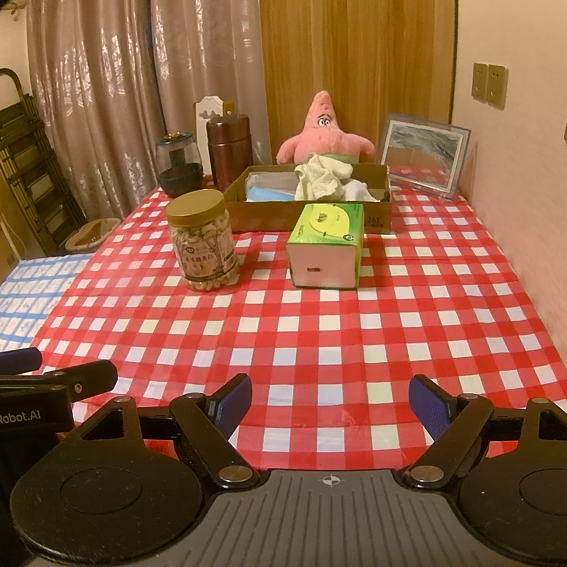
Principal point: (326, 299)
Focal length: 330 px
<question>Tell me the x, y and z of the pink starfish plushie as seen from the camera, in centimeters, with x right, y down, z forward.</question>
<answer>[-2.2, -38.3, 68.9]</answer>
